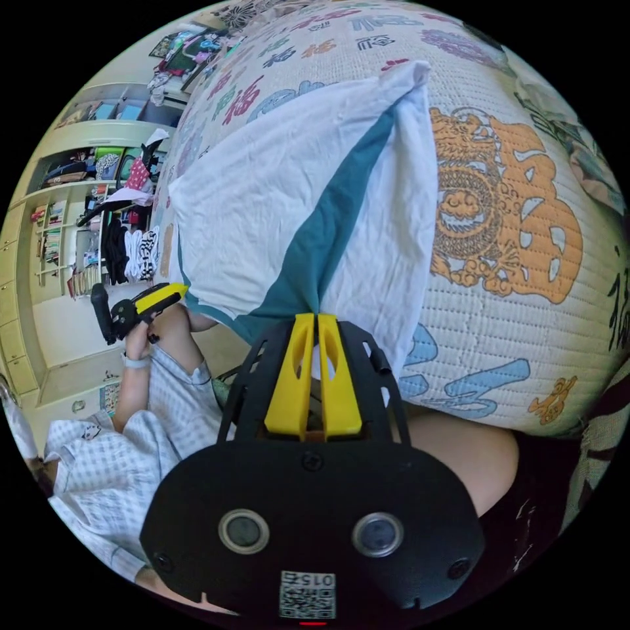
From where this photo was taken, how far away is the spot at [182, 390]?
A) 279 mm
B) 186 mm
A
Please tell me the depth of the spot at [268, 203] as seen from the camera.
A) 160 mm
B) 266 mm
A
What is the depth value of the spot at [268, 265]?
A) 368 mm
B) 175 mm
B
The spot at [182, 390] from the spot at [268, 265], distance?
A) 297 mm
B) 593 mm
A
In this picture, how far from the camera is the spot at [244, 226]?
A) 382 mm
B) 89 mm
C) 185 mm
C
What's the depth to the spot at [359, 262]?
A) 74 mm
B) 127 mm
B
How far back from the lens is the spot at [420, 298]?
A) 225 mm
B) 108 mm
B
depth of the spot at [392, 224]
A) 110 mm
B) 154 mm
A
